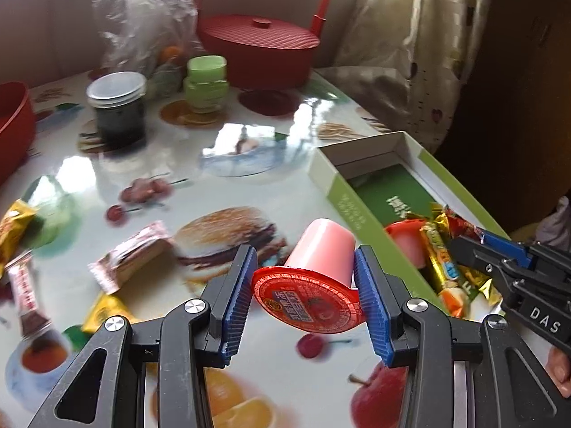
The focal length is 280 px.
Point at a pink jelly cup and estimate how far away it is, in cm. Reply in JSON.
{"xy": [320, 259], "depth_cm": 10.1}
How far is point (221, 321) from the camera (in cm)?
7.1
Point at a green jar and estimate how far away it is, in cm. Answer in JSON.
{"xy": [206, 83], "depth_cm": 31.4}
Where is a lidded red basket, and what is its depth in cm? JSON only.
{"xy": [260, 47], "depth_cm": 36.6}
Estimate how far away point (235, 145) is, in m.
0.310
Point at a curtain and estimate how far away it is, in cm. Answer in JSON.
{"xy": [422, 15], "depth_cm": 55.6}
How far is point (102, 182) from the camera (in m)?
0.225
